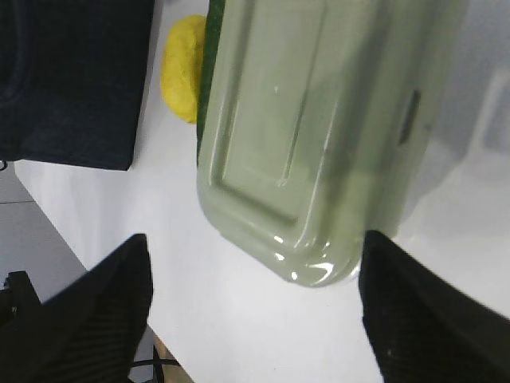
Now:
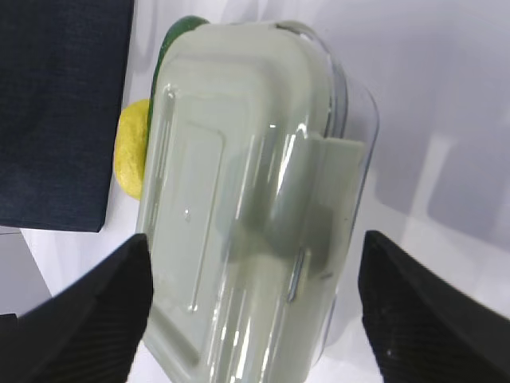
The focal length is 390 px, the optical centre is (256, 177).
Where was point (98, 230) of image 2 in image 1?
[126, 169]
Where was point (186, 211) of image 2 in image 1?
[276, 87]
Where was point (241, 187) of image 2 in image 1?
[350, 44]
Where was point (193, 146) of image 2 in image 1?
[283, 23]
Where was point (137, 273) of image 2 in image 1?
on the gripper
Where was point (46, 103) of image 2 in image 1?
[81, 29]
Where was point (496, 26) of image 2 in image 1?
out of view
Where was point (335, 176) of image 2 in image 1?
[447, 26]
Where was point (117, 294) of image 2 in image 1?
on the gripper
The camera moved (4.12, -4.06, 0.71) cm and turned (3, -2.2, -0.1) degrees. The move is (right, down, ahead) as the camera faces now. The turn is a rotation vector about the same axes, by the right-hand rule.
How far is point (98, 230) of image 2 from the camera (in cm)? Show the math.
Match in image 1: (126, 169)
Lens distortion: small
Corrected for the turn = (126, 169) rotated by (-3, 2.2, 0.1) degrees = (142, 189)
Shift in x = 142 - 98 = 44 px
Pixels from centre = 142 - 256 = -114 px
Depth = (focal length · move right - pixels from centre · move ahead) / shift = (390 · 4.12 - (-114) · 0.71) / 44 = (1606.8 - (-80.94)) / 44 = 1687.74 / 44 = 38.4 cm
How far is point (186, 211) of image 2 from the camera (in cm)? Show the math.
Match in image 1: (276, 87)
Lens distortion: small
Corrected for the turn = (276, 87) rotated by (-3, 2.2, 0.1) degrees = (291, 108)
Shift in x = 291 - 186 = 105 px
Pixels from centre = 291 - 256 = 35 px
Depth = (focal length · move right - pixels from centre · move ahead) / shift = (390 · 4.12 - 35 · 0.71) / 105 = (1606.8 - 24.85) / 105 = 1581.95 / 105 = 15.1 cm
